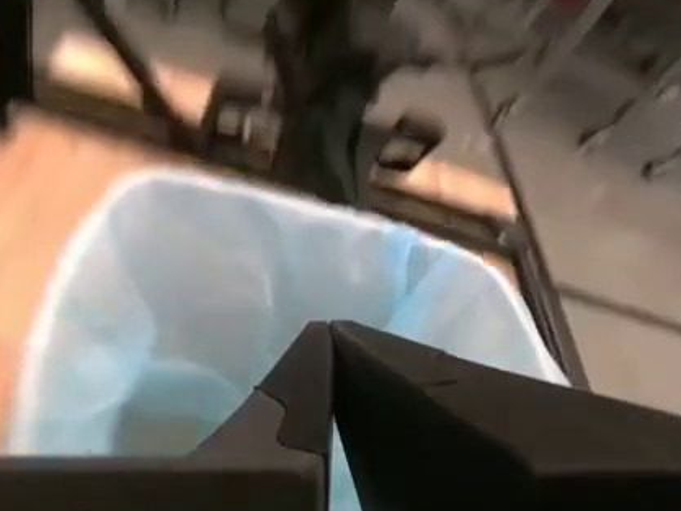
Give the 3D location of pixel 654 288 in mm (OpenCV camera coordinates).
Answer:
(1421, 149, 2591)

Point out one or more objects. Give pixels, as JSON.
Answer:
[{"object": "liner", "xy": [242, 263]}]

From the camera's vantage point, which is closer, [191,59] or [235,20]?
[191,59]

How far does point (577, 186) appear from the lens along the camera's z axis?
2946mm

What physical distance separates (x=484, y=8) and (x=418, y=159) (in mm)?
4191

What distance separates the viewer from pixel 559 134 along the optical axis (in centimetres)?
330.7

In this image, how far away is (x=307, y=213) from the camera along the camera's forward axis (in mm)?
283

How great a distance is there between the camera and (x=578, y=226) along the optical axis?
2680 millimetres

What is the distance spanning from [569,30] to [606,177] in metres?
0.850

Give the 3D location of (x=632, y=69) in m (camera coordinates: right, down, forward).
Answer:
(1.676, -1.080, 3.248)

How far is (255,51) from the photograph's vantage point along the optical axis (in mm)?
2457

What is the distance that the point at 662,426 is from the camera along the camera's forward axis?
0.052 metres

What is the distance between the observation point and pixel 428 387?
0.067 metres

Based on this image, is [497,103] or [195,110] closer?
[195,110]

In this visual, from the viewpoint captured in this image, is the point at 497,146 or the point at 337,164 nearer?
the point at 337,164

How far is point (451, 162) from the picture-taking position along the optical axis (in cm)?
258.3

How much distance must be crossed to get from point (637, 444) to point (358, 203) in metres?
0.312

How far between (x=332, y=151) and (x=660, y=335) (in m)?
2.446
